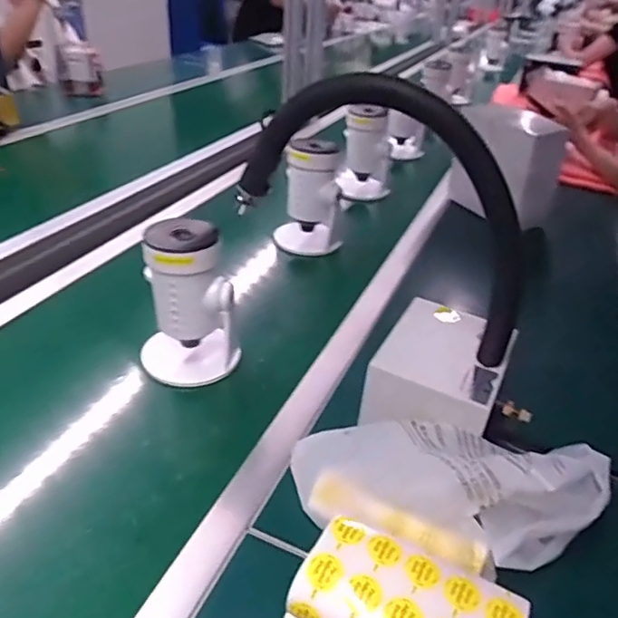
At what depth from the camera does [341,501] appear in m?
0.512

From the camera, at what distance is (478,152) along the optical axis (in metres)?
0.494

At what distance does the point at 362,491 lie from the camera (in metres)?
0.515

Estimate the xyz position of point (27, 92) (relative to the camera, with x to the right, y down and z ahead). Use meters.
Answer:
(-0.841, -0.646, 1.685)

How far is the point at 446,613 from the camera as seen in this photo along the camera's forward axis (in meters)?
0.407

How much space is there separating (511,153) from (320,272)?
424mm

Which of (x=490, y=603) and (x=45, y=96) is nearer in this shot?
(x=490, y=603)

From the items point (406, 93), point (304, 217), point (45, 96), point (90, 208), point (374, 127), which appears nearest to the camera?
point (406, 93)

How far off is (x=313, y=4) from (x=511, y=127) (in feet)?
1.971

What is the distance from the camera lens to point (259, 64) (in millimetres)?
2261

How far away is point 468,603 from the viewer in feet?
1.370

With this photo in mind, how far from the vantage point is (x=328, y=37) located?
8.434ft

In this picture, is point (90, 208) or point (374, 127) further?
point (374, 127)

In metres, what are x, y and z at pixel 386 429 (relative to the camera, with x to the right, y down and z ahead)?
(0.075, 0.116, 0.546)

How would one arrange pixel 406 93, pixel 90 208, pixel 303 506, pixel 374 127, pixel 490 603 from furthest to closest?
pixel 374 127
pixel 90 208
pixel 303 506
pixel 406 93
pixel 490 603

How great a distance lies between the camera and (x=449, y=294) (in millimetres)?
1199

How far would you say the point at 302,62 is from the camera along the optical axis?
1.413 m

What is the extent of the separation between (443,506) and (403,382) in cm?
12.9

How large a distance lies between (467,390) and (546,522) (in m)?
0.137

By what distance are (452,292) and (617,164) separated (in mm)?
419

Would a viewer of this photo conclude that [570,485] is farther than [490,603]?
Yes

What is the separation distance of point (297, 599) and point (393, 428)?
18.2 cm

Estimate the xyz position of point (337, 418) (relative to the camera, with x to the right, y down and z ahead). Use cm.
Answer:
(3.2, 12.1, 62.4)
